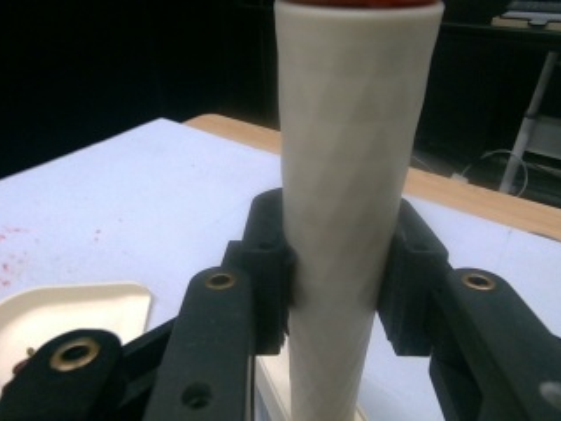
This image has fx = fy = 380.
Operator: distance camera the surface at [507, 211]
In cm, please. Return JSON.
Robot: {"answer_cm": 40.7}
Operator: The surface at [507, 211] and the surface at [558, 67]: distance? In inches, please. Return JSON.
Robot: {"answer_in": 48.3}
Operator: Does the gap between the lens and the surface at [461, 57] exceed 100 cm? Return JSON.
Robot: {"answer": true}
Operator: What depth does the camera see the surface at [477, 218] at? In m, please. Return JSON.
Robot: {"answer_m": 0.367}
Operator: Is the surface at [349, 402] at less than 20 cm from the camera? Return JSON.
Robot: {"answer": true}
